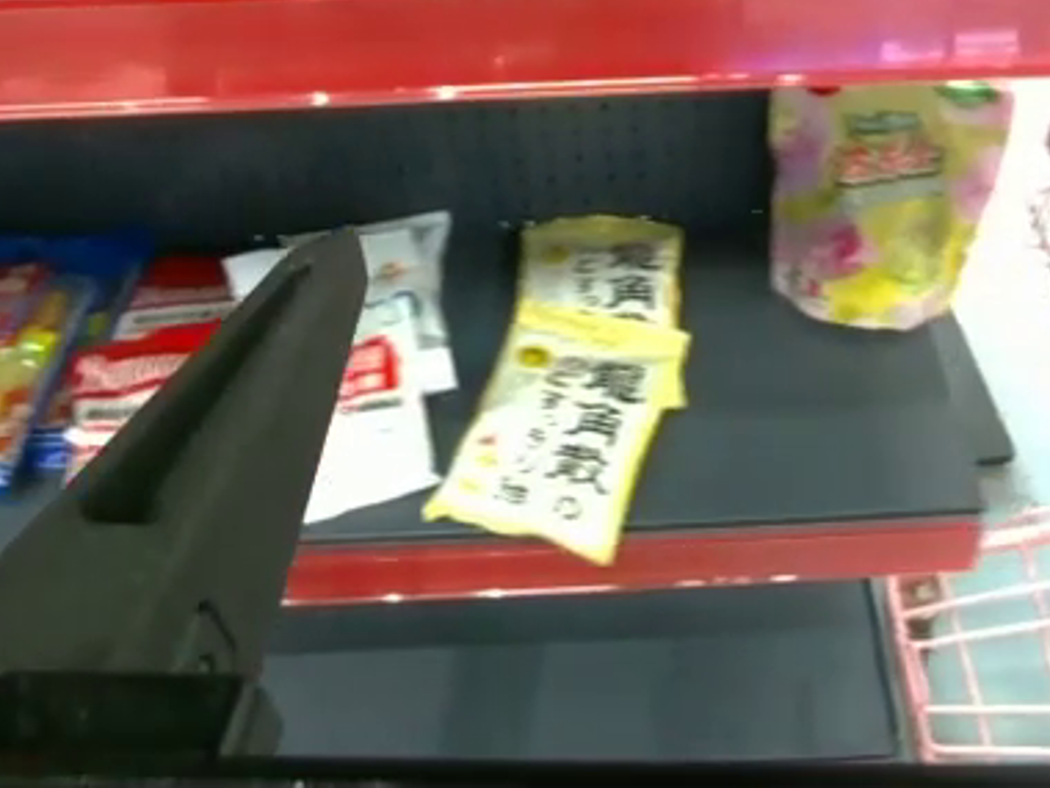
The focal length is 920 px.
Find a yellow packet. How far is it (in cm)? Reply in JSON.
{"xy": [584, 391], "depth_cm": 65.5}
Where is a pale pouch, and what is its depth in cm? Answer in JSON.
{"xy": [888, 194], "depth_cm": 66.0}
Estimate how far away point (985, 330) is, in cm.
129.3
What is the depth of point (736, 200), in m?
0.780
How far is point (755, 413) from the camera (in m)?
0.670
